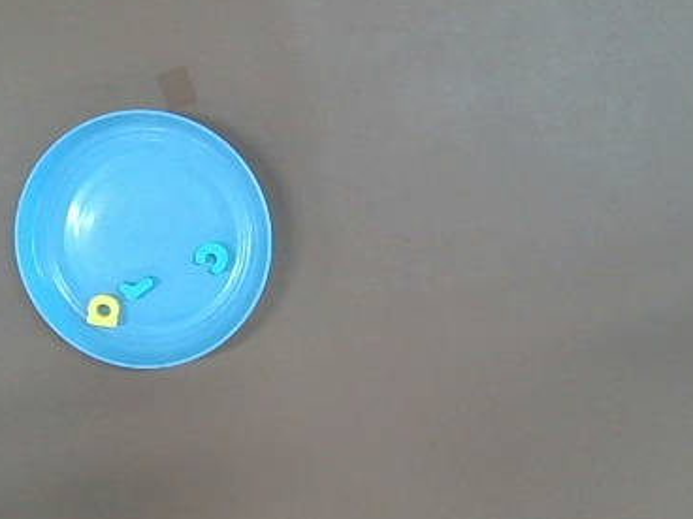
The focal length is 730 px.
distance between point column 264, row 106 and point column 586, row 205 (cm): 26
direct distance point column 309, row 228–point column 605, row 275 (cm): 23
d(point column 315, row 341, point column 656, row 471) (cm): 30
